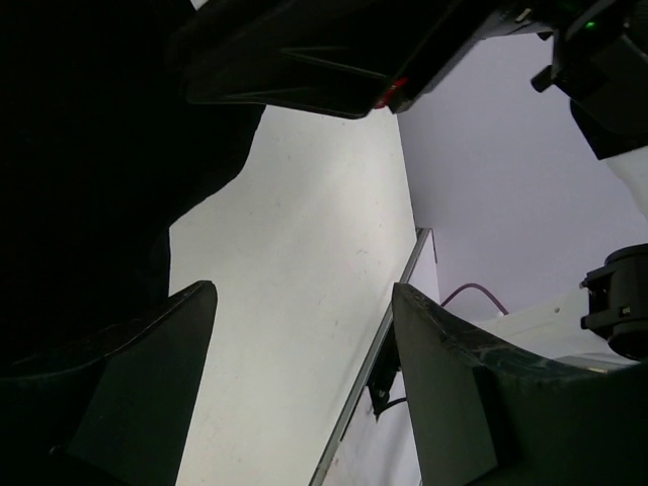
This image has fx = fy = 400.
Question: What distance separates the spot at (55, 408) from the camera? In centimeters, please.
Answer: It's about 6.1cm away.

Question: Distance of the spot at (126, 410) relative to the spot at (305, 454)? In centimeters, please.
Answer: ~38.6cm

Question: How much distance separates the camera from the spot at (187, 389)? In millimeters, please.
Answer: Approximately 121mm.

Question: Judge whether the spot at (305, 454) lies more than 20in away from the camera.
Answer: no

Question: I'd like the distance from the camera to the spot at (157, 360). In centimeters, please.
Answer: That's 9.8cm.

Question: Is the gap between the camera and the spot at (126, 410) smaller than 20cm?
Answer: yes

